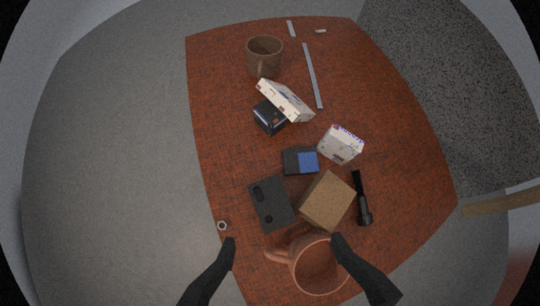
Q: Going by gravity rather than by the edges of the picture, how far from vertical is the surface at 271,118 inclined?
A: ~89°
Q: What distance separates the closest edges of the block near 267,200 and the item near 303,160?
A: ~1.6 centimetres
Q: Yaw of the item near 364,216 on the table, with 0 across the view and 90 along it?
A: ~81°
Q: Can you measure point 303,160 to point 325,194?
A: ~7.8 centimetres
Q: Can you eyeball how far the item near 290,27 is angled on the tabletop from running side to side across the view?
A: ~85°
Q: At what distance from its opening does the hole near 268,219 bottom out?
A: ~1.6 centimetres
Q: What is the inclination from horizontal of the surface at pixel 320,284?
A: ~89°
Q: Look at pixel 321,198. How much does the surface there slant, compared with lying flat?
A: ~0°
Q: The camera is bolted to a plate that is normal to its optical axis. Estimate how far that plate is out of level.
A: ~18°
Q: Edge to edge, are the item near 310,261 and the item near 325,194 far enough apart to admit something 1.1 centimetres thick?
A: No
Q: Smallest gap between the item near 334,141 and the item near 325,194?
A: ~4.4 centimetres
